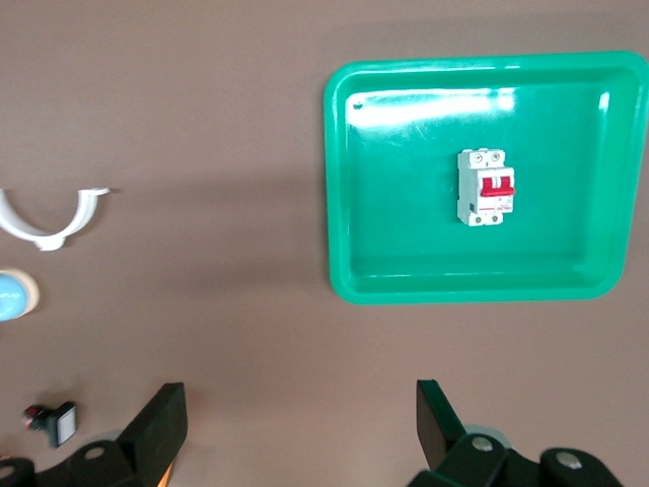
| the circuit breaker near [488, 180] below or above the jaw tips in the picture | above |
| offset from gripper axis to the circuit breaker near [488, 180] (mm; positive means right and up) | (170, 97) |
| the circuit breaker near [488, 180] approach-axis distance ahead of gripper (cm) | 23 |
